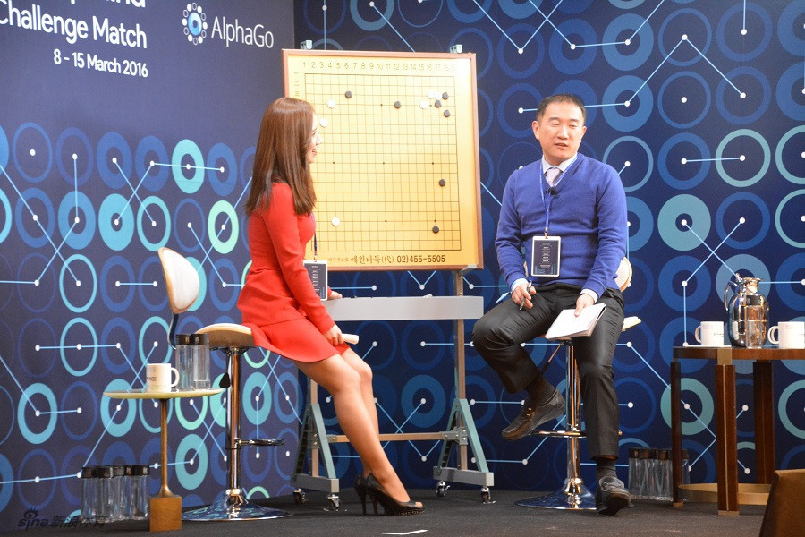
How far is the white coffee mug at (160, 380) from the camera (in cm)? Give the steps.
Endpoints: (145, 378), (178, 378)
Actual span ≈ 11.3 cm
Apparent span = 178 − 145 = 33 px
Focal length ≈ 2500 px
Distance = focal length × actual span ÷ apparent span = 2500 × 11.3 ÷ 33 = 856.1 cm
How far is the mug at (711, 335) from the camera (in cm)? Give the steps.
Endpoints: (694, 333), (724, 333)
Actual span ≈ 10.8 cm
Apparent span = 724 − 694 = 30 px
Distance = focal length × actual span ÷ apparent span = 2500 × 10.8 ÷ 30 = 900.0 cm
